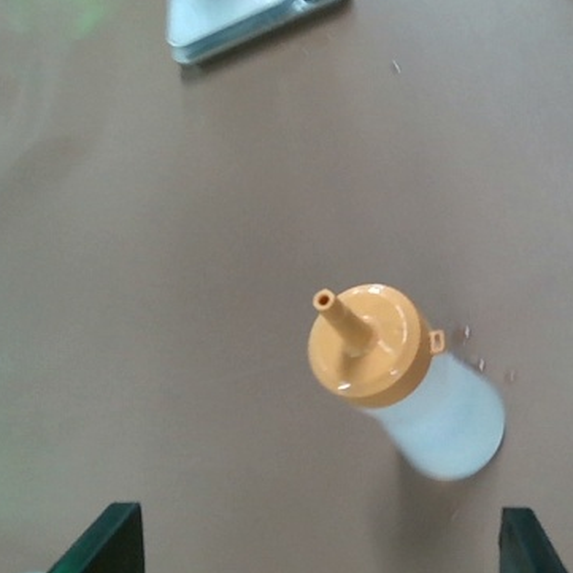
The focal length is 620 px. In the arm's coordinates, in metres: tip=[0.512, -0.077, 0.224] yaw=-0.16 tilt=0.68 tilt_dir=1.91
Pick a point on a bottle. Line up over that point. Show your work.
Bottle: at (375, 353)
Going straight down, the gripper lands at: (492, 561)
Error right in the image: about -0.011 m
Error up in the image: about 0.076 m
Image right, in the arm's axes = (cos(yaw), sin(yaw)) = (cos(-0.16), sin(-0.16)) = (0.987, -0.159)
Image up, in the arm's axes = (-sin(yaw), cos(yaw)) = (0.159, 0.987)
Move = error right * image right + error up * image up = -0.011 * (0.987, -0.159) + 0.076 * (0.159, 0.987) = (0.001, 0.077) m
Target = tip + move = (0.512, -0.077) + (0.001, 0.077) = (0.513, 0.000) m
Length of the move = sqrt(0.001^2 + 0.077^2) = 0.077 m
Lined up before moving (within 0.02 m)? 0.077 >= 0.02, so no
